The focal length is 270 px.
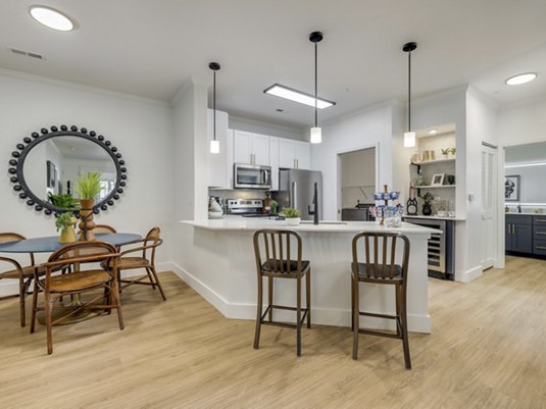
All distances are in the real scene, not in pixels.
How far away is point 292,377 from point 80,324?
6.91 feet

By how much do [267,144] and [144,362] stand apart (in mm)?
3958

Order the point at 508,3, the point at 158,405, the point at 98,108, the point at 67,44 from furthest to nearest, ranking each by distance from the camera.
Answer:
1. the point at 98,108
2. the point at 67,44
3. the point at 508,3
4. the point at 158,405

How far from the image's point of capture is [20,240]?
3.10 m

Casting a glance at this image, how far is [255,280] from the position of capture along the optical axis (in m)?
2.68

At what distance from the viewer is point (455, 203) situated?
4.01 metres

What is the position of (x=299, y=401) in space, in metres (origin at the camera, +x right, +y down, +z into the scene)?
(0.15, 1.15, 1.59)

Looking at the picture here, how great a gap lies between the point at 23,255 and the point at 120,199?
131cm

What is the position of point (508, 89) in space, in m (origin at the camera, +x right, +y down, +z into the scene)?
(3.39, -1.66, 3.89)

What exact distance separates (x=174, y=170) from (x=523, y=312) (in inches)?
190

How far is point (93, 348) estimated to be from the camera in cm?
218

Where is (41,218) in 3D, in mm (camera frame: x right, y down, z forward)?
(-3028, 187, 3550)

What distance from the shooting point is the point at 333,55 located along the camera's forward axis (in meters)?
2.99

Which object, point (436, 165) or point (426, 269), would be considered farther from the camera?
point (436, 165)

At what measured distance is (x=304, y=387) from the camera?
1.71m

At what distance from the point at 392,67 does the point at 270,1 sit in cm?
183

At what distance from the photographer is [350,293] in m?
2.52

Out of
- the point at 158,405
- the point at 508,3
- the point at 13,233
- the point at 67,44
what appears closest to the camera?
the point at 158,405

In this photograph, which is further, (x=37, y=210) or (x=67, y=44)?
(x=37, y=210)

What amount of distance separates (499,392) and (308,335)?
128 cm

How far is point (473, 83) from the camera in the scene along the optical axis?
12.2 feet

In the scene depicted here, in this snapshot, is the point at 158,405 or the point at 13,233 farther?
the point at 13,233

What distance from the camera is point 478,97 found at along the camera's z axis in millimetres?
4034
